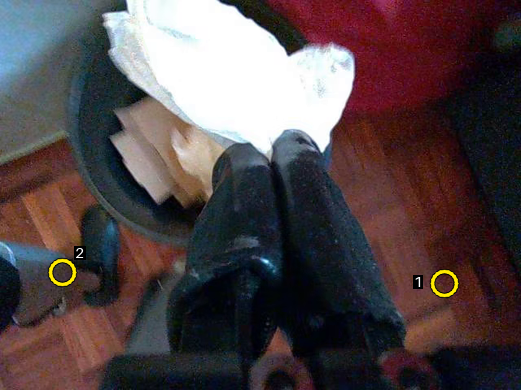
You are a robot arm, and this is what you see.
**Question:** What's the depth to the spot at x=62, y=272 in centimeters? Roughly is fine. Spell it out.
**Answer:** forty-three centimetres

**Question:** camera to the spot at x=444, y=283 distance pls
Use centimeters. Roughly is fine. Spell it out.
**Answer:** sixty-six centimetres

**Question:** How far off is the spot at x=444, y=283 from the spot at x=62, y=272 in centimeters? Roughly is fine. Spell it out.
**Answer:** sixty-nine centimetres

